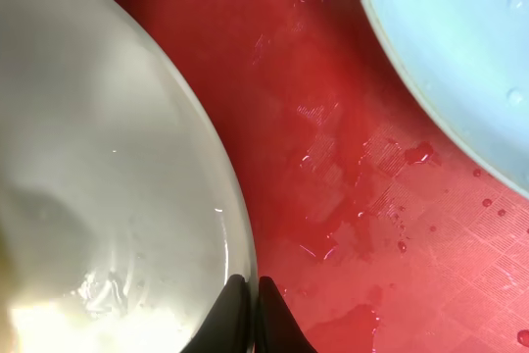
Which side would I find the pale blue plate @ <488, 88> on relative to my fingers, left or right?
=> Right!
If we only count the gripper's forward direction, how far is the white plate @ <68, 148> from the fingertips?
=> 1in from the fingertips.
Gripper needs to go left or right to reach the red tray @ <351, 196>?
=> Easy: right.
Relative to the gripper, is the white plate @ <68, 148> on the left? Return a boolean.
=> True
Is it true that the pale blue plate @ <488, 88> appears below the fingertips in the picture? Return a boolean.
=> False.
